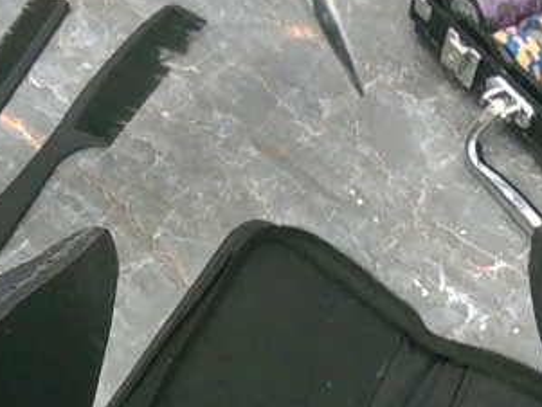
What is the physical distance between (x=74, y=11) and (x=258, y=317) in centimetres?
26.2

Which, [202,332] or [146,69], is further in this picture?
[146,69]

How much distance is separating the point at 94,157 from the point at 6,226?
0.06 meters

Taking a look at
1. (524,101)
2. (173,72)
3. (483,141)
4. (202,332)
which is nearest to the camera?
(202,332)

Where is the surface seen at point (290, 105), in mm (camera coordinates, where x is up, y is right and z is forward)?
(57, 12, 446)

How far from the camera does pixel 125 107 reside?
44.2 cm

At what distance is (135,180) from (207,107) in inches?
2.50

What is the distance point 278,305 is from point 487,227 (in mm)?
129

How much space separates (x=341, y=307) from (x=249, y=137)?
12.8 centimetres

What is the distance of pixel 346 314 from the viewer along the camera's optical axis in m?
0.34

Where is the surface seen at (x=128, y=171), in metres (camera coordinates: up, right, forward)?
(0.017, -0.074, 0.416)

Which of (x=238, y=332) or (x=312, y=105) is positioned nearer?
(x=238, y=332)

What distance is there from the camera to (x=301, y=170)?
41.7 centimetres

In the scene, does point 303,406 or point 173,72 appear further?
point 173,72

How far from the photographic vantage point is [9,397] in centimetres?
10.4

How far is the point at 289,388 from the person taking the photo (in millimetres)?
321

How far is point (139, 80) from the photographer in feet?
1.49

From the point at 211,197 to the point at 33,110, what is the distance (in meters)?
0.12

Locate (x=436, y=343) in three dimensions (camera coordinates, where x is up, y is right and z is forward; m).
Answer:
(-0.062, 0.074, 0.345)

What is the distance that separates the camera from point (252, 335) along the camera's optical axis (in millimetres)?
324

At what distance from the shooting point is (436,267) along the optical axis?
382 millimetres

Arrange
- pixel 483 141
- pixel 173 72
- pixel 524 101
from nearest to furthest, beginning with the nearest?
pixel 524 101, pixel 483 141, pixel 173 72

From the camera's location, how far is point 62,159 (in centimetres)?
41.8
